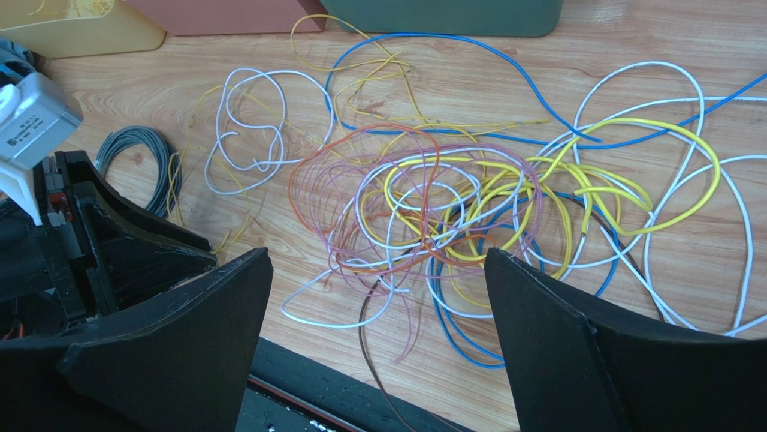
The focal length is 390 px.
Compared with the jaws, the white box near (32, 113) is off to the left.
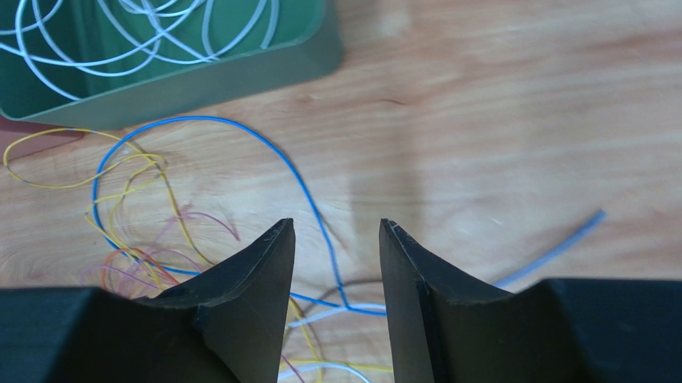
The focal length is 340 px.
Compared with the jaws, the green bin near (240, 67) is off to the left.
